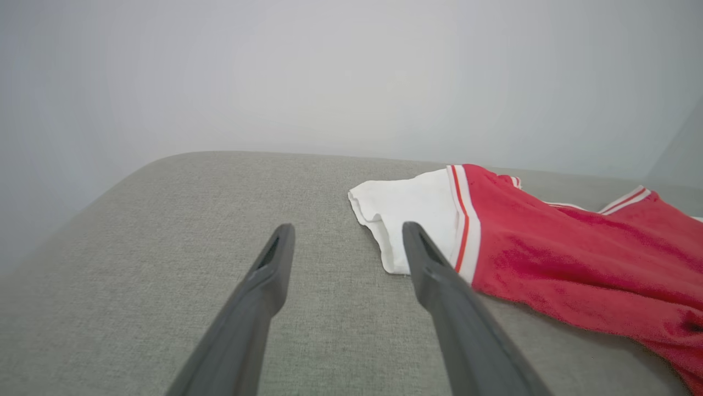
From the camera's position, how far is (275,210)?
0.291m

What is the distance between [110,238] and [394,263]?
0.275m

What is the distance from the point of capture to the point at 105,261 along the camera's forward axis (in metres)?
0.236

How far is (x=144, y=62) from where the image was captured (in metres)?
0.502

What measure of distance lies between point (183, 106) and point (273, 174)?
333 millimetres

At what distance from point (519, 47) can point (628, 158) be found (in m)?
0.408

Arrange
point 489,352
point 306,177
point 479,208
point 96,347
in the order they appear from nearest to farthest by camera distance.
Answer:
point 489,352
point 96,347
point 479,208
point 306,177

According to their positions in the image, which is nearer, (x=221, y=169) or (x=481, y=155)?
(x=221, y=169)

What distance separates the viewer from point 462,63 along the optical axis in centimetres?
49.0

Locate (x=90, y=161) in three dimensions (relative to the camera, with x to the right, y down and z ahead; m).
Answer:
(-0.610, -0.067, 0.624)

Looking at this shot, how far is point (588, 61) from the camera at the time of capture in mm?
487

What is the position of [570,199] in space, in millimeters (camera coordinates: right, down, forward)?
(276, 12, 330)

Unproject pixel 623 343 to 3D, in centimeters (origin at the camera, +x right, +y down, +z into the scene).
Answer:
(19.3, 10.8, 17.9)

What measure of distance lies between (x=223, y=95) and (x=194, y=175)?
0.780 ft

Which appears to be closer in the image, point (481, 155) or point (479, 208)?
point (479, 208)

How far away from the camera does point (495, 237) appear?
20.7 centimetres

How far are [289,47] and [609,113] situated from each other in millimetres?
659

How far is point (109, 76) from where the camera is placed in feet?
1.703

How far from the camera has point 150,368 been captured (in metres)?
0.164

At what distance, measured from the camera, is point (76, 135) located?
1.936 feet

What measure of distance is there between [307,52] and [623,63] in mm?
597

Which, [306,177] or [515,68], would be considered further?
[515,68]

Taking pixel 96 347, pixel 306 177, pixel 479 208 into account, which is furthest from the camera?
pixel 306 177
